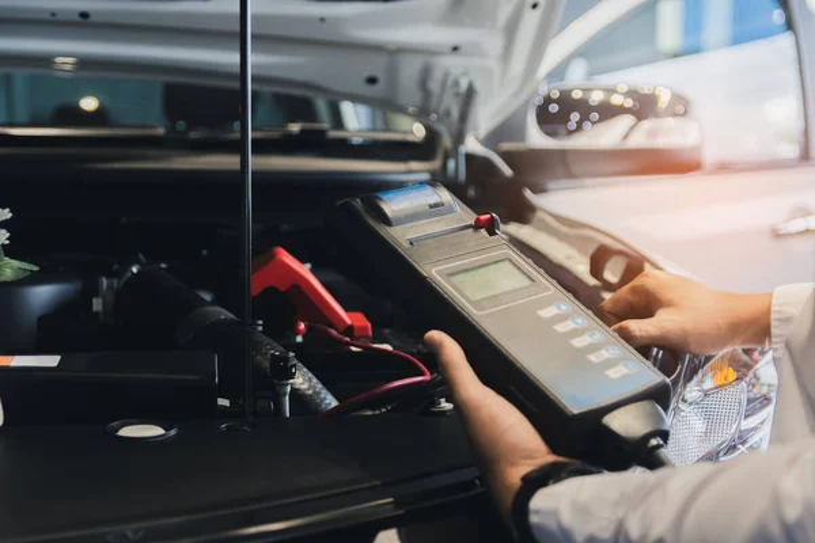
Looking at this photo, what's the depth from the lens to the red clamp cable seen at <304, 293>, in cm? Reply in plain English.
The red clamp cable seen at <304, 293> has a depth from the camera of 103.0 centimetres.

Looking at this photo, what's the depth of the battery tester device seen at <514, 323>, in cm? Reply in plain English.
The battery tester device seen at <514, 323> has a depth from the camera of 81.4 centimetres.

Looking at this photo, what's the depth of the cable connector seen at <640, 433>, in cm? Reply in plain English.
The cable connector seen at <640, 433> has a depth from the camera of 74.8 centimetres.

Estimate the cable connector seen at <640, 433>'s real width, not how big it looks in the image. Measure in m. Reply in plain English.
The cable connector seen at <640, 433> is approximately 0.045 metres in width.

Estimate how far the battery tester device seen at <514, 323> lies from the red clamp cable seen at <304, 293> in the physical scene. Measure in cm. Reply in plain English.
Taking depth into account, the red clamp cable seen at <304, 293> and the battery tester device seen at <514, 323> are 26.6 centimetres apart.

